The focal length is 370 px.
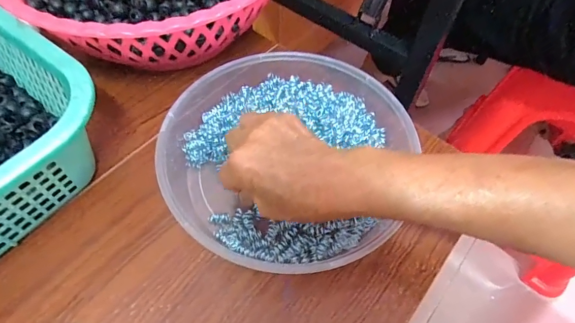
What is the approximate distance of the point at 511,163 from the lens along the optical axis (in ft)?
0.770

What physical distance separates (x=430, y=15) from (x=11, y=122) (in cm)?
46.9

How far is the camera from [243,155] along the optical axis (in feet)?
0.813

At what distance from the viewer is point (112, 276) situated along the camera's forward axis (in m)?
0.305

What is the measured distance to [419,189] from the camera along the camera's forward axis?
0.741 feet

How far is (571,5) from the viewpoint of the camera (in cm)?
50.4

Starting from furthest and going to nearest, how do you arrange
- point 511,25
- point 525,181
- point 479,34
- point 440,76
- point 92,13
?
point 440,76 → point 479,34 → point 511,25 → point 92,13 → point 525,181

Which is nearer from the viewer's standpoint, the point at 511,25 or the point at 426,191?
the point at 426,191

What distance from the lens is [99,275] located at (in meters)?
0.305

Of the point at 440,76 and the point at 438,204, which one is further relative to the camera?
the point at 440,76

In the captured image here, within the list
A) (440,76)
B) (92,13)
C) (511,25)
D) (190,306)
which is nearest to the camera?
(190,306)

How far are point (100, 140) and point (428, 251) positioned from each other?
1.102 ft

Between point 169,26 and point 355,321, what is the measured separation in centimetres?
29.3

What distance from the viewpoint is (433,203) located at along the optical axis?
0.225 m

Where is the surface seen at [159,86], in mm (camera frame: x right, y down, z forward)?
(-149, -88, 428)

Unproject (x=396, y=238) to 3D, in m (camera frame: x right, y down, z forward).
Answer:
(0.096, 0.068, 0.323)

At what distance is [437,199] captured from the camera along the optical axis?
0.737 ft

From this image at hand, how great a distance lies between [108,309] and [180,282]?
57 millimetres

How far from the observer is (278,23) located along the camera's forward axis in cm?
101.8

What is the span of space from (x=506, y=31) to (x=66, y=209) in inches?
26.44

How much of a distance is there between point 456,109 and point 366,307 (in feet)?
3.437

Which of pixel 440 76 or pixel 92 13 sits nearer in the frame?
pixel 92 13

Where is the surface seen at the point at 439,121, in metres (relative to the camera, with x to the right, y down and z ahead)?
(0.504, -0.134, 1.215)
